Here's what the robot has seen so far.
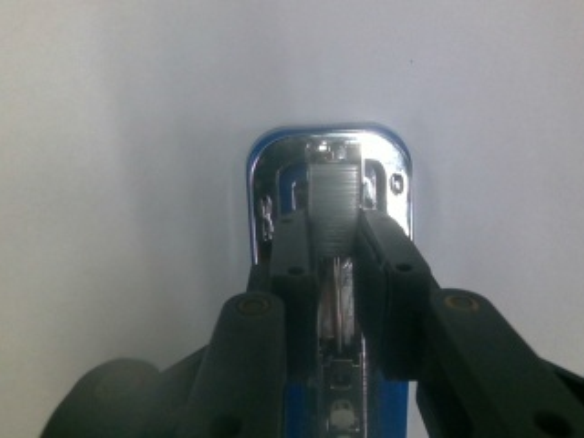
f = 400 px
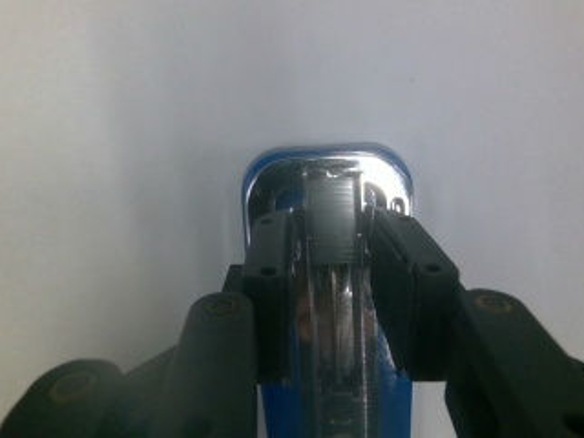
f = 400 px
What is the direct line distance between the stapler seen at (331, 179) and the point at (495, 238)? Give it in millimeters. about 79 millimetres
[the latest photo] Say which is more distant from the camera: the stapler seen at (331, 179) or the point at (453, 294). the stapler seen at (331, 179)
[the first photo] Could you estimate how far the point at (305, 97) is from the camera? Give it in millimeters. about 142 millimetres
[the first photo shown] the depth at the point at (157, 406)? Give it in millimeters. about 57 millimetres
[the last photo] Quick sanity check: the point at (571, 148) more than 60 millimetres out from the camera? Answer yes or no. yes
